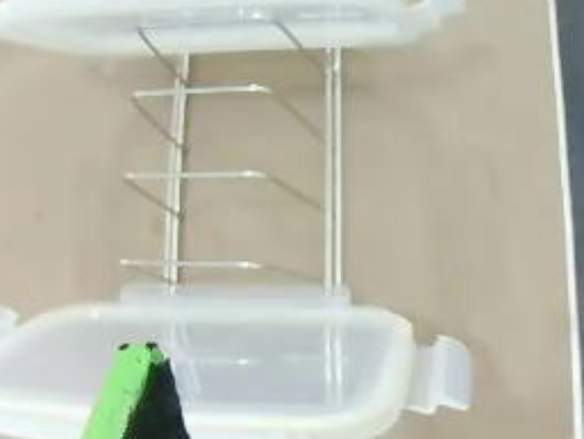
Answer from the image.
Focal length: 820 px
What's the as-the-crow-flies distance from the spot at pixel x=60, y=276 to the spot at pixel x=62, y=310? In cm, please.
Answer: Straight line: 2 centimetres.
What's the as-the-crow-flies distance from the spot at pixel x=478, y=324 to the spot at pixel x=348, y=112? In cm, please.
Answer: Straight line: 14 centimetres.
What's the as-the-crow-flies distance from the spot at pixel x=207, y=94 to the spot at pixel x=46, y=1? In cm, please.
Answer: Straight line: 17 centimetres.
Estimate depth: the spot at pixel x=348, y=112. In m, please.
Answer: 0.47 metres from the camera.
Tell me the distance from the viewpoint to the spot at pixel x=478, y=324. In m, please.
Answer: About 0.43 metres from the camera.
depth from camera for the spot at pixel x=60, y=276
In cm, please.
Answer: Estimated at 48 centimetres.
